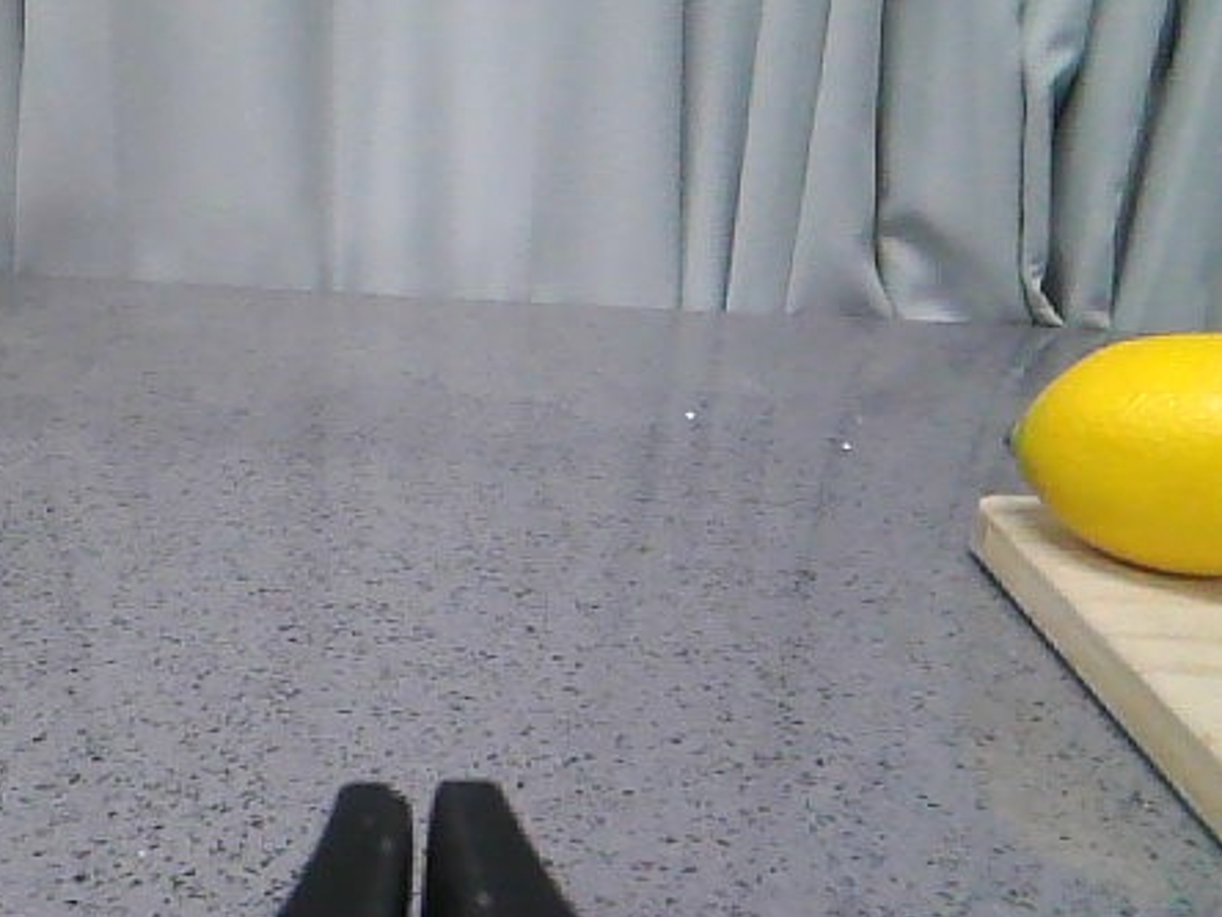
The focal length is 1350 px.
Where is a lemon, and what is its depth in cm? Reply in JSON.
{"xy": [1165, 444], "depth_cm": 35.7}
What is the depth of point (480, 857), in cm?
9.6
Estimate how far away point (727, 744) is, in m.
0.323
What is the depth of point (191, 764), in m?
0.306
